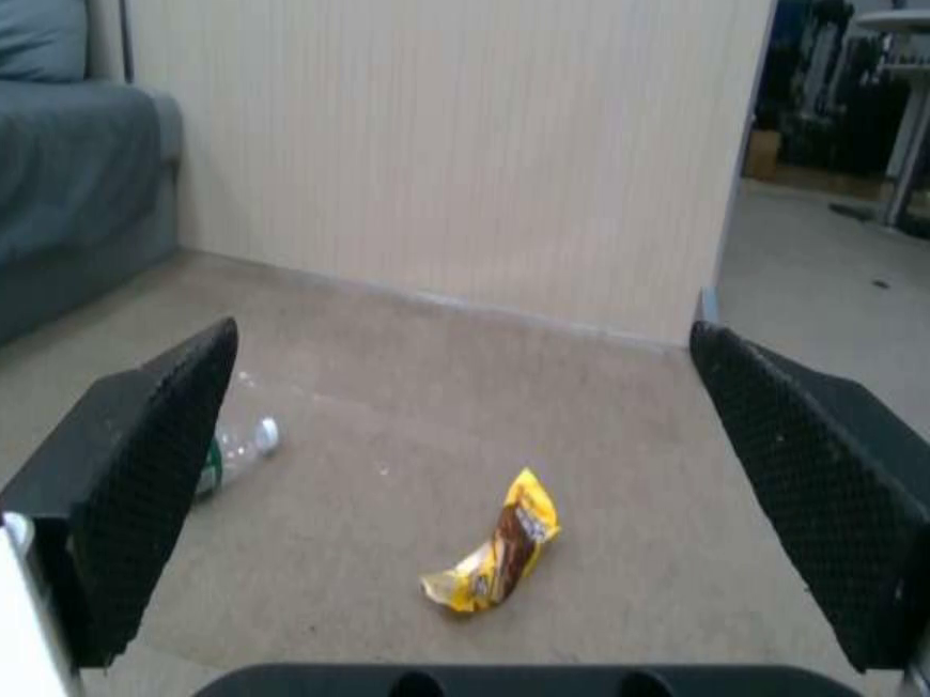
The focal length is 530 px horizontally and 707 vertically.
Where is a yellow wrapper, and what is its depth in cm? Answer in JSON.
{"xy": [497, 558], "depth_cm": 58.0}
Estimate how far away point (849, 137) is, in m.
4.662
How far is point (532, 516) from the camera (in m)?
0.620
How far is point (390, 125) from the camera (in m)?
1.185
